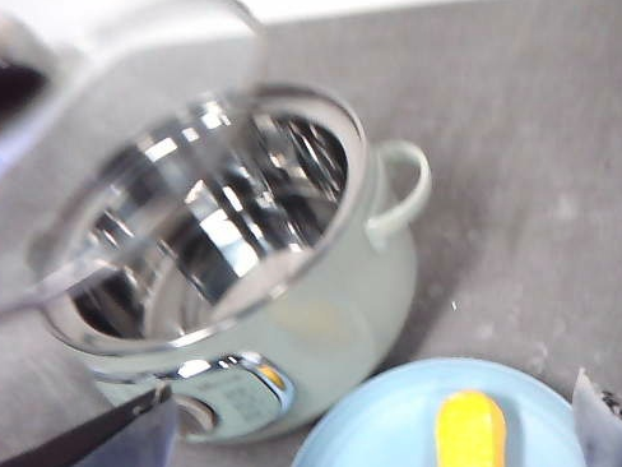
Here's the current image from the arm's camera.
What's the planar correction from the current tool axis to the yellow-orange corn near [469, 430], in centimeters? 5.2 right, then 12.2 down
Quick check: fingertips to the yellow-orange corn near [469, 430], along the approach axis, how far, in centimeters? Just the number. 16.2
